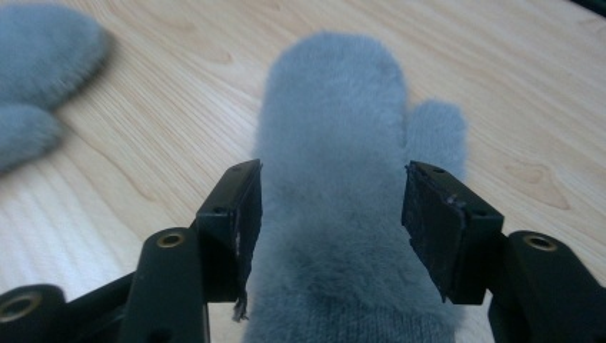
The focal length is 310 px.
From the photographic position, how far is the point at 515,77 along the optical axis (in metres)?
0.218

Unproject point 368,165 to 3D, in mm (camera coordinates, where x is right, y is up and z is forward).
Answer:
(32, 3, 153)

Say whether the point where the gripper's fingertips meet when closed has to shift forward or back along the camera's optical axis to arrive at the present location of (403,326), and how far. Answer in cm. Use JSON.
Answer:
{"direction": "back", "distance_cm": 1.8}

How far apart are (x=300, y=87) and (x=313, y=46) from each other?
3.3cm

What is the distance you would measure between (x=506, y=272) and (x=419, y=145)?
4.74 inches

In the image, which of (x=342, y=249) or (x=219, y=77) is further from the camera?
(x=219, y=77)

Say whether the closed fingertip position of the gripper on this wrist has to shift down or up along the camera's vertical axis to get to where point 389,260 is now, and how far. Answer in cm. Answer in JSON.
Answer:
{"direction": "down", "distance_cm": 2.5}

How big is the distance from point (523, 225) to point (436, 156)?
5.9cm

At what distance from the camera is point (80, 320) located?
0.186 ft

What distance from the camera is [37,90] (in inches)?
6.65

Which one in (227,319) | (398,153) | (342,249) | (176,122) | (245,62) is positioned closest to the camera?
(342,249)

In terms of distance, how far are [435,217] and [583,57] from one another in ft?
0.826

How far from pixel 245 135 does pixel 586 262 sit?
195 mm

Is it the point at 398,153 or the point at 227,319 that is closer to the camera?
the point at 227,319

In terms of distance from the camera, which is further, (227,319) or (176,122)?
(176,122)

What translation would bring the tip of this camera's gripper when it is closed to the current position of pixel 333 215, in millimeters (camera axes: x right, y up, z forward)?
(4, -11, 14)

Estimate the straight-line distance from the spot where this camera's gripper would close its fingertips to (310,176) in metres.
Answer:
0.034

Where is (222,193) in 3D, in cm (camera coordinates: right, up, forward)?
(-2.0, -0.6, 7.9)

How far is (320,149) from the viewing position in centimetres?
15.9

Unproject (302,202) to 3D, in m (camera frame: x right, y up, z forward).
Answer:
(0.000, -0.013, 0.133)

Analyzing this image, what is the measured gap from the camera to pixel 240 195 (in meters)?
0.079

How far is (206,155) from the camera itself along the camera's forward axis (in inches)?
6.93

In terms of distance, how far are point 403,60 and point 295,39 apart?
0.079 meters

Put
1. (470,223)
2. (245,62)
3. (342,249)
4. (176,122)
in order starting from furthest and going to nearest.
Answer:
(245,62) > (176,122) > (342,249) > (470,223)

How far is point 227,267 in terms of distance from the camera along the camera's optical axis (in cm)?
7.3

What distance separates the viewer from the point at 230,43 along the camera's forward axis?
8.57 inches

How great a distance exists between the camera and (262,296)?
10.1 centimetres
